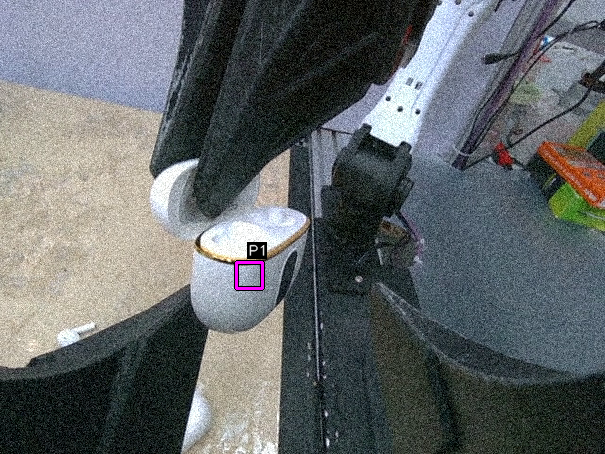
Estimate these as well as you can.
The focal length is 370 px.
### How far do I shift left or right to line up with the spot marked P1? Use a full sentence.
With respect to the gripper tips, the lateral displacement of the spot marked P1 is 0.008 metres left.

